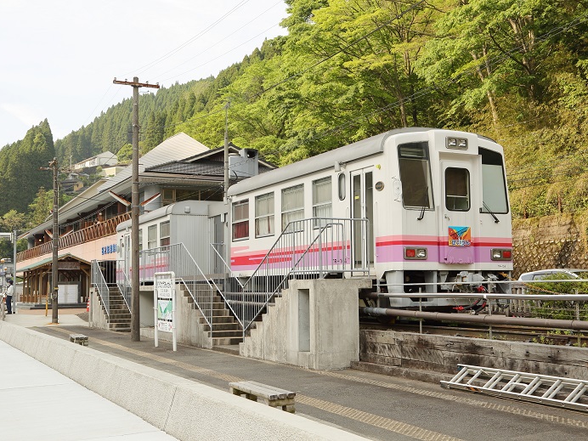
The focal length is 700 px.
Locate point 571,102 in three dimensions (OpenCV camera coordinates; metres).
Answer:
(10.14, -4.32, 25.81)

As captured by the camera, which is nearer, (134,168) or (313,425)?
(313,425)

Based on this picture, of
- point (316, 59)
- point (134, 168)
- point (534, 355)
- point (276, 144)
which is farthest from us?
point (276, 144)

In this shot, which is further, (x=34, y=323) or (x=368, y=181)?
(x=34, y=323)

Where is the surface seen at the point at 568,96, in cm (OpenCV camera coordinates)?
(1020, -461, 2620)

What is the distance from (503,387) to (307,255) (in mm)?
5623

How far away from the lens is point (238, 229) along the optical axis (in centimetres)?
1834

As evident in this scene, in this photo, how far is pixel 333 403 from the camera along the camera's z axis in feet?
30.1

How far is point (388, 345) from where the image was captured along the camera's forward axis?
11978 mm

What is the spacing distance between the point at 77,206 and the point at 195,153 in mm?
10832

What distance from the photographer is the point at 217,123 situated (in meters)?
60.6

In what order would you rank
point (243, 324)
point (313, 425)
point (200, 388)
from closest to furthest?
point (313, 425)
point (200, 388)
point (243, 324)

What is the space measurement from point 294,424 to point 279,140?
138 feet

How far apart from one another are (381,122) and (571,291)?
77.6 ft

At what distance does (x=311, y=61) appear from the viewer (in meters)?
35.5

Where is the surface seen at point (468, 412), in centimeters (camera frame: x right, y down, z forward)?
(205, 226, 828)

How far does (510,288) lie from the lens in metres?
12.9

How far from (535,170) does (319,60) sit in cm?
1267

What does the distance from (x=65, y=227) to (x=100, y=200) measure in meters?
18.2

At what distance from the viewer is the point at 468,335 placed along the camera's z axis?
37.9 feet

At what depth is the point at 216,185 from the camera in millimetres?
43185

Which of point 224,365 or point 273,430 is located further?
point 224,365

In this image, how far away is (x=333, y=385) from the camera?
35.1 feet
